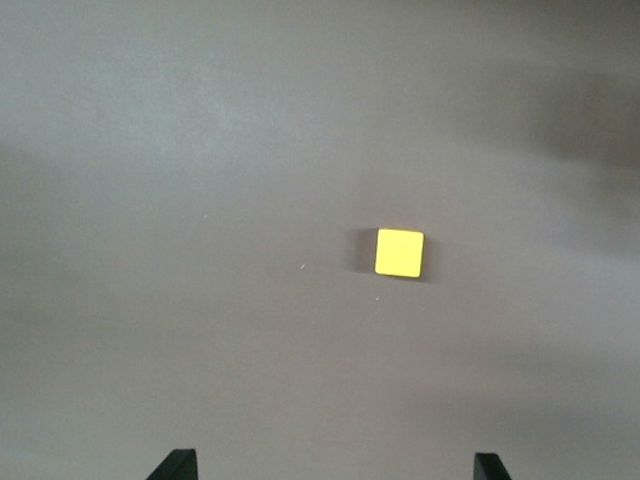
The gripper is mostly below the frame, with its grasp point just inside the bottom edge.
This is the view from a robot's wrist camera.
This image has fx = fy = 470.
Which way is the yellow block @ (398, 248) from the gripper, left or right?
Right for the yellow block @ (398, 248).
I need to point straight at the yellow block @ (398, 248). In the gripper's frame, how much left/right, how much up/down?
Move the gripper 45mm to the right and 67mm up.
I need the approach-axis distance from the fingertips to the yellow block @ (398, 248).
366mm ahead.
